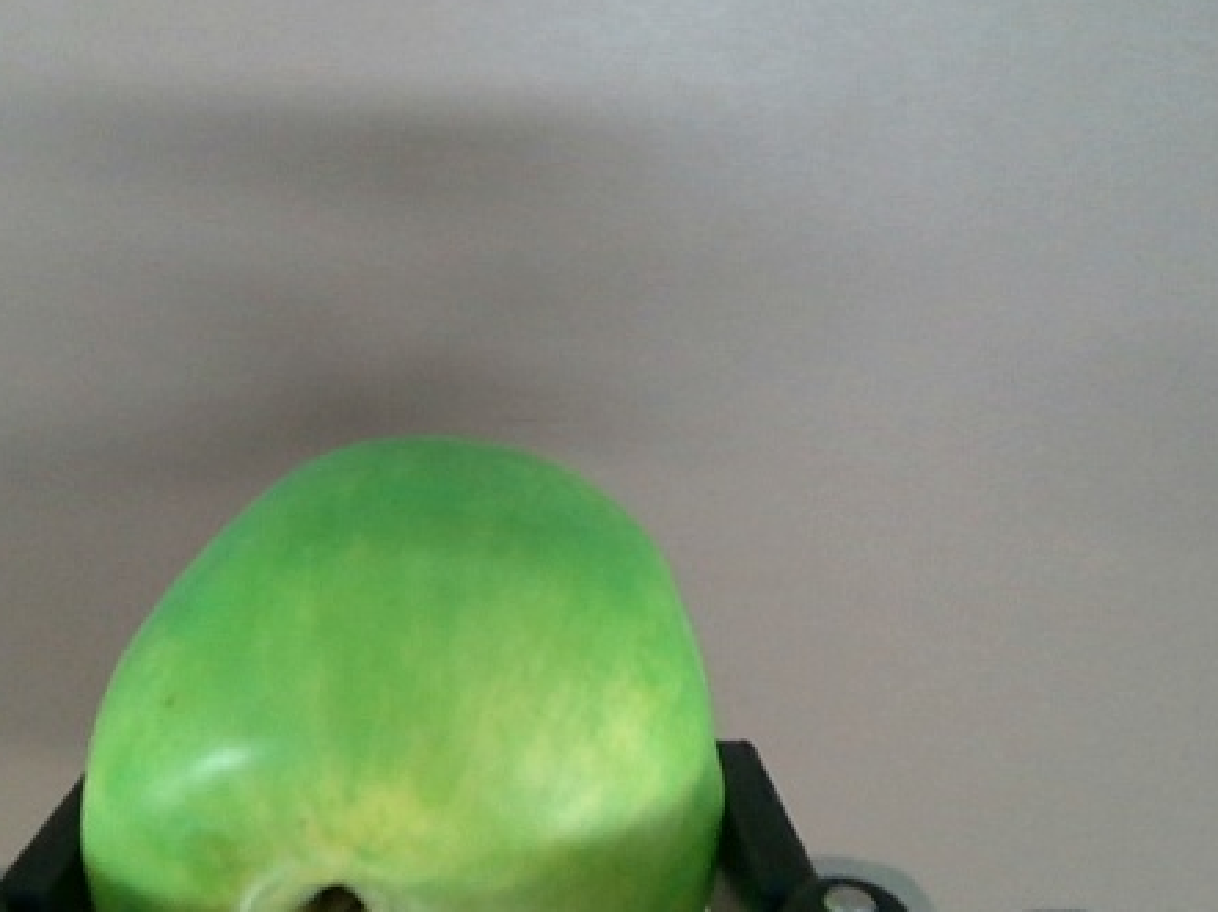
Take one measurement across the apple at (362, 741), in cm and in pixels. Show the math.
True size ≈ 7.2 cm
Opposite edges: (92, 741), (715, 741)
Size in pixels = 715 − 92 = 623 px
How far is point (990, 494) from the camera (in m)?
0.413
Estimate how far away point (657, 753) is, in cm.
11.8
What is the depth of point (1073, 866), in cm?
45.9
